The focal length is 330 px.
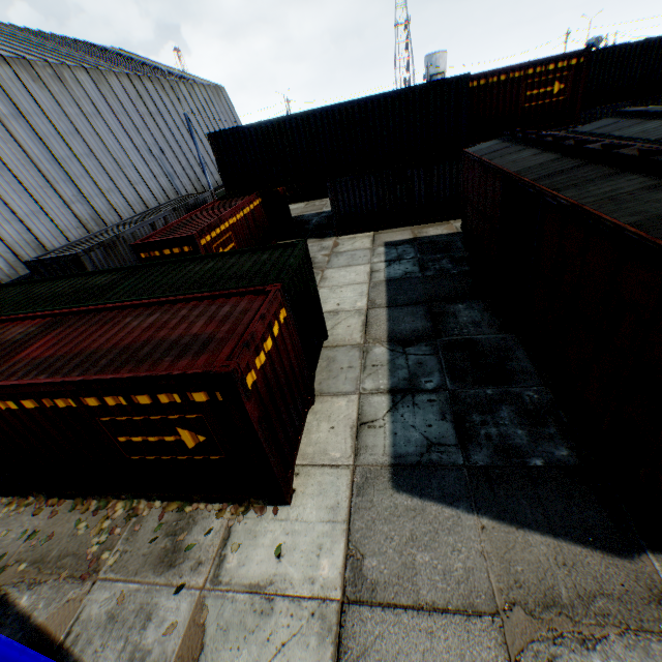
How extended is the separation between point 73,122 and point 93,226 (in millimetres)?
6682

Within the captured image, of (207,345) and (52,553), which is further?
(52,553)

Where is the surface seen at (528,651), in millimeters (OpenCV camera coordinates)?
(2229, 3621, 3744)

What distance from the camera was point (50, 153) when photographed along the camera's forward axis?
18344 millimetres

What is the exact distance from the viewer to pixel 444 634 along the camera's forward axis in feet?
13.1

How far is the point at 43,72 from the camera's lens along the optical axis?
19328 mm

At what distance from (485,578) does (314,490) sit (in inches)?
110

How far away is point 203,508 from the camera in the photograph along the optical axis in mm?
5969

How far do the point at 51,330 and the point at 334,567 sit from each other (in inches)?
274

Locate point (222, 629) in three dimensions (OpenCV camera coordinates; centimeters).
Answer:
(-145, 400, 443)

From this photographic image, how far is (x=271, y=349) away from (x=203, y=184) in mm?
31508

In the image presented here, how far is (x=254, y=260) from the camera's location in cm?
813

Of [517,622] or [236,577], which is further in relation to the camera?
[236,577]

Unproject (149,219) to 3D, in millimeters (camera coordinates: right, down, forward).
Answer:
(-9066, -5553, 16531)

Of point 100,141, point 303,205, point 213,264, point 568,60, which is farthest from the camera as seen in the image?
point 303,205

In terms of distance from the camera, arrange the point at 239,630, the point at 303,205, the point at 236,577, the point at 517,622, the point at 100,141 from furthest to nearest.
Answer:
1. the point at 303,205
2. the point at 100,141
3. the point at 236,577
4. the point at 239,630
5. the point at 517,622

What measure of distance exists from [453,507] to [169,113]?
36.7m

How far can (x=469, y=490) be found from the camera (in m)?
5.37

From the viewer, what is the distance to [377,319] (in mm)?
10328

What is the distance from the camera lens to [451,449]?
19.9 feet

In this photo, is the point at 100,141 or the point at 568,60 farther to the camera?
the point at 100,141

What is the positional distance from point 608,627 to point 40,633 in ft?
24.6

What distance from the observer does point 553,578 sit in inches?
167
